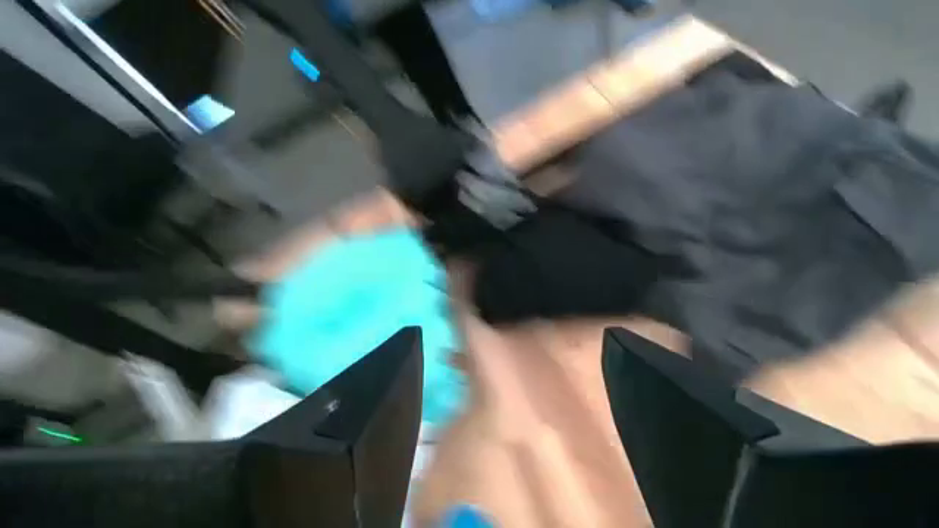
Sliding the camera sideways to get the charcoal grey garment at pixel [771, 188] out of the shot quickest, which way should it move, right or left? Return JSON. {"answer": "left"}
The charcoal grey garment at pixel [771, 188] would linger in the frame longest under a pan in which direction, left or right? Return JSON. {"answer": "right"}
